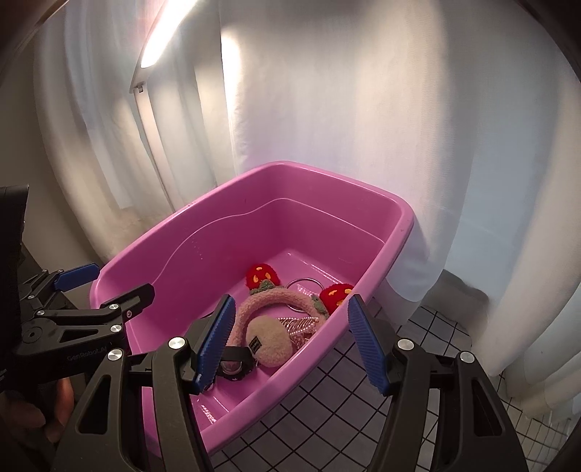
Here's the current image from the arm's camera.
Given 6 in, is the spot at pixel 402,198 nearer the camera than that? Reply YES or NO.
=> NO
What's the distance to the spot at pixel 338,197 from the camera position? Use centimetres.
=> 30.5 cm or so.
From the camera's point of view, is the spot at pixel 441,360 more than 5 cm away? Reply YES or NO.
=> YES
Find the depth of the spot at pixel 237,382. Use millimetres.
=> Somewhere near 275 mm.
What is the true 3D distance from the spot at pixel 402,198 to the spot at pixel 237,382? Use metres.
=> That's roughly 0.335 m.
